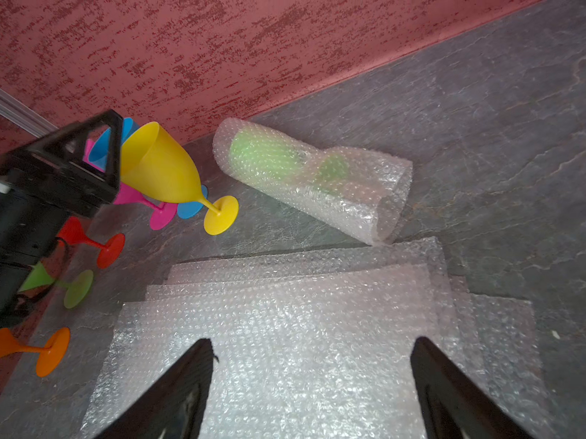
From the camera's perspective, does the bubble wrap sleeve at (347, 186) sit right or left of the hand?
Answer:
Right
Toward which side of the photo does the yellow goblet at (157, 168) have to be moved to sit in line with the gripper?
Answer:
Right
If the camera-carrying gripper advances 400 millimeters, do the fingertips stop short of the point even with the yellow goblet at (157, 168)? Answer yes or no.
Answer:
No
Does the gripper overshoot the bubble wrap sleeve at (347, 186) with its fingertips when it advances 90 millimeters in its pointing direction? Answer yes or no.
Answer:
No
